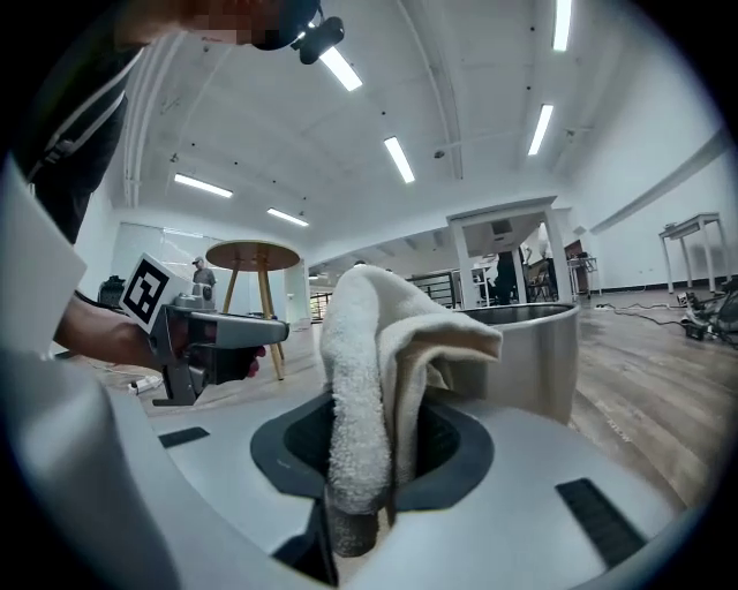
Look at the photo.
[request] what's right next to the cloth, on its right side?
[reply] a shiny metal pot-like container is just to the right of the cloth.
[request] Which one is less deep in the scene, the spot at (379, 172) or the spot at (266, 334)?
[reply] The spot at (266, 334).
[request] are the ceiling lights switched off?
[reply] no, they're on
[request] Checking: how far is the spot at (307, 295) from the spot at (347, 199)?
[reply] About 3.31 metres.
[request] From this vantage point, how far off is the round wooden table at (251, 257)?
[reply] About 0.92 metres.
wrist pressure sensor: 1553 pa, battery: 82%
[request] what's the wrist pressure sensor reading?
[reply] 1553 pa
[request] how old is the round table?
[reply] can't tell from the photo
